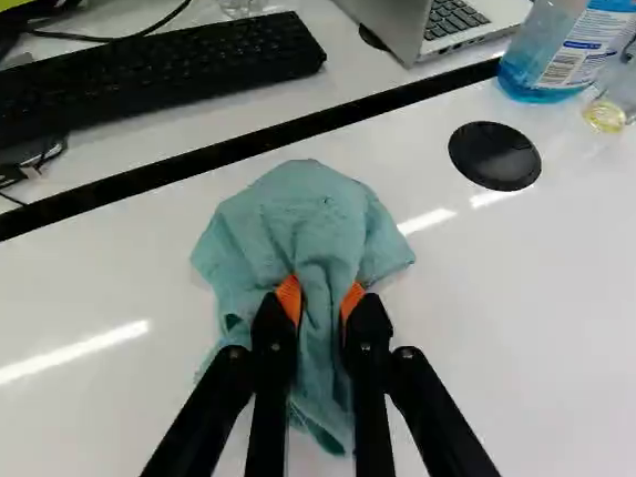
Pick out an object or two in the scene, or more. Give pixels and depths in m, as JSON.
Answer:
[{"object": "black keyboard", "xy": [142, 74], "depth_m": 0.271}, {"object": "laptop", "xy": [407, 8], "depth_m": 0.267}, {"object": "green towel", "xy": [308, 215], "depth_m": 0.150}, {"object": "round black cap", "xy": [495, 155], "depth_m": 0.264}]

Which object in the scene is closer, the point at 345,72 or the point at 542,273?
the point at 542,273

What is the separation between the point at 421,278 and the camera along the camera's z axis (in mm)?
214

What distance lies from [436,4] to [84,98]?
16.77 inches

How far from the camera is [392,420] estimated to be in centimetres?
17.4

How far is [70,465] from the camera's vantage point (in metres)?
0.161

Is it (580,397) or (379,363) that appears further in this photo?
(580,397)

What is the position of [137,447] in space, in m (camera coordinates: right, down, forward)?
(-0.117, 0.135, 0.166)

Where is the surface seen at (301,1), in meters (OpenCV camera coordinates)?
(-0.023, -0.338, 0.376)

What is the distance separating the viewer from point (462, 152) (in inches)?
10.51

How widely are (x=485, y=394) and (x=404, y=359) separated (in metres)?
0.109

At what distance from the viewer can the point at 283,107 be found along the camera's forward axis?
0.290m

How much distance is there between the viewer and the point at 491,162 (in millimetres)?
261

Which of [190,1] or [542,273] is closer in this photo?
[542,273]

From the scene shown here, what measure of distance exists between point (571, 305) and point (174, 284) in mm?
315

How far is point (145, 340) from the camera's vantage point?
7.66 inches

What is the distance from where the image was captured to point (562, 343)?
191 mm

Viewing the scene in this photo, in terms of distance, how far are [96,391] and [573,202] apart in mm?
421
